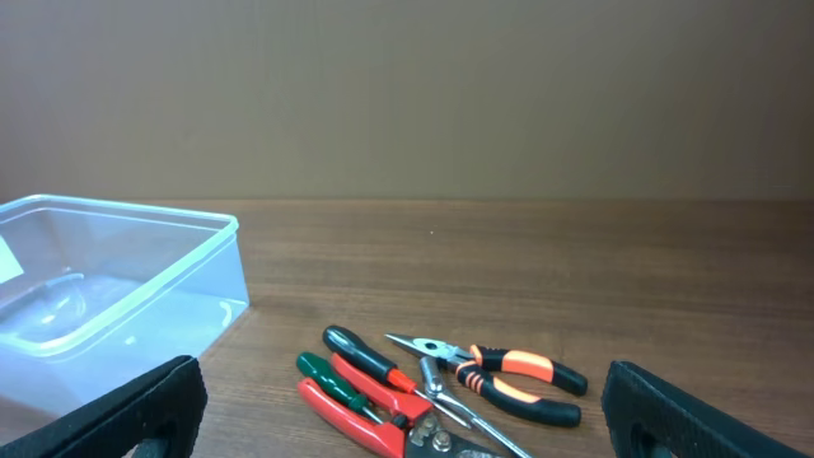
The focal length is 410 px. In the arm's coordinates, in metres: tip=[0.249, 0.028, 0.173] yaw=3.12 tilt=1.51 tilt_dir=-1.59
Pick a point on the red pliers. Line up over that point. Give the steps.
Red pliers: at (408, 438)
Spot straight below the gripper: below the picture
Gap right in the picture ≈ -0.007 m
Gap up in the picture ≈ 0.108 m
Picture right, in the arm's axes = (cos(yaw), sin(yaw)) = (cos(3.12), sin(3.12)) = (-1.000, 0.022)
Picture up, in the arm's axes = (-sin(yaw), cos(yaw)) = (-0.022, -1.000)
Move = gap right * picture right + gap up * picture up = -0.007 * (-1.000, 0.022) + 0.108 * (-0.022, -1.000) = (0.005, -0.108) m
Target = tip + move = (0.249, 0.028) + (0.005, -0.108) = (0.254, -0.080) m
Distance to move = sqrt(0.005^2 + (-0.108)^2) = 0.108 m
Lined up to begin with (within 0.02 m)? 0.108 >= 0.02, so no
